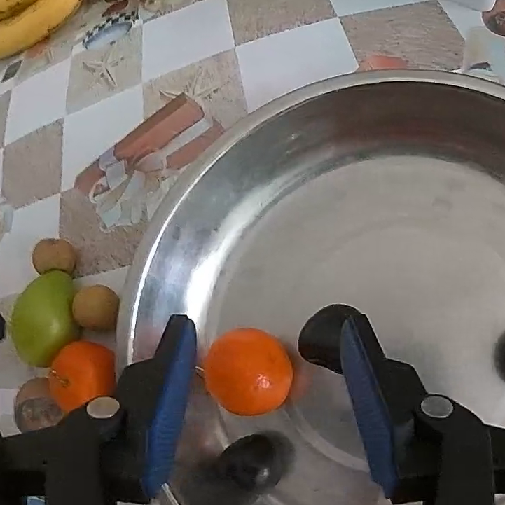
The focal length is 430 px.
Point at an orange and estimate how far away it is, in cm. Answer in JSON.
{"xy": [248, 371], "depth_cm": 15.8}
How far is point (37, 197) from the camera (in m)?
0.265
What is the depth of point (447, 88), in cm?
17.3
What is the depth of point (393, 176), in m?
0.198
